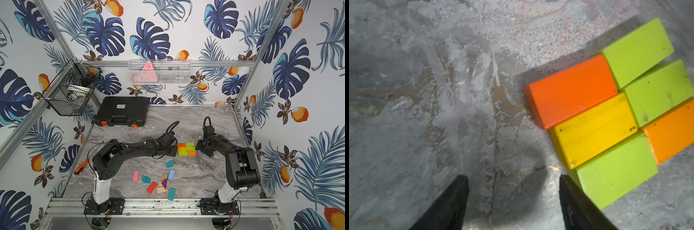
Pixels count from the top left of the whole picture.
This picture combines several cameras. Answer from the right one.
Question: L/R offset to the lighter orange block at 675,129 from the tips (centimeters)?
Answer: Just about 11.9 cm right.

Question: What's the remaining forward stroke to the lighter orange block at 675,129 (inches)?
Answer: Roughly 1.1 in.

